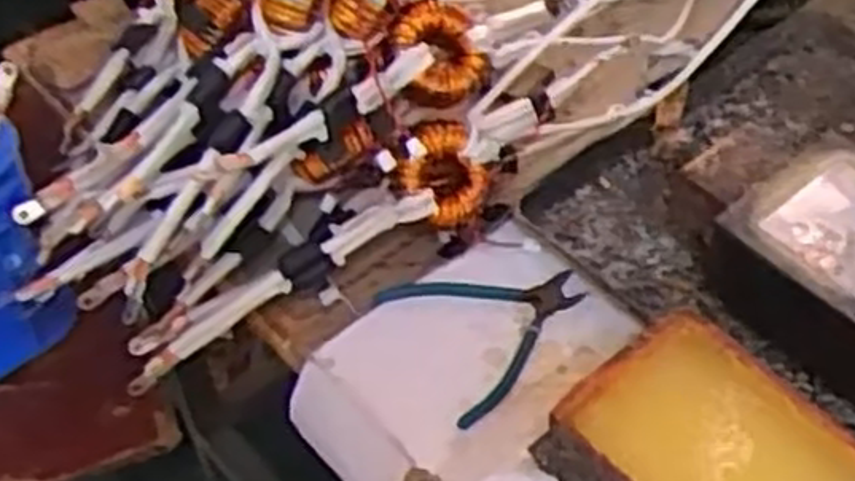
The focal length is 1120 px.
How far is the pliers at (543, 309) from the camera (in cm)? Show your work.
Edges: (373, 303), (587, 294)
Physical size parallel to the image plane ≈ 15.4 cm
Size in pixels = sqrt((587 - 373)^2 + (303 - 294)^2) = 214 px
Distance from the camera = focal length * physical size / size in pixels = 1120 * 15.4 / 214 = 80.6 cm
